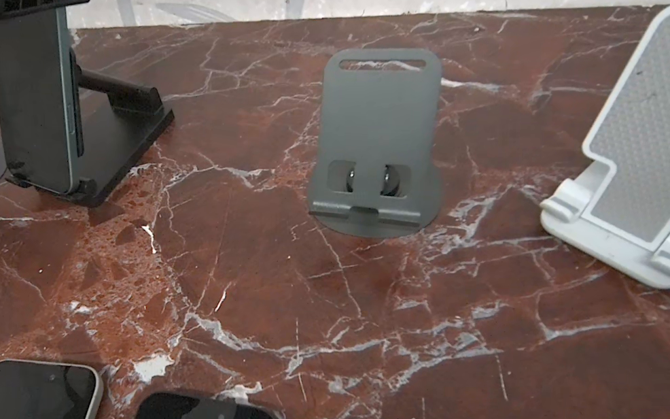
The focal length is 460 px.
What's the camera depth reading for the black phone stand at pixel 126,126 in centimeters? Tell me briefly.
From the lens, the black phone stand at pixel 126,126 is about 36.0 centimetres away.
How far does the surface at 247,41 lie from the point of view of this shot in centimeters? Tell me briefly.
Measured from the camera, the surface at 247,41 is 46.1 centimetres away.
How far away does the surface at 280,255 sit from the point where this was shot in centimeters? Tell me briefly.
From the lens, the surface at 280,255 is about 27.9 centimetres away.
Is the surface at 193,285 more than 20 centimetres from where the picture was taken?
yep
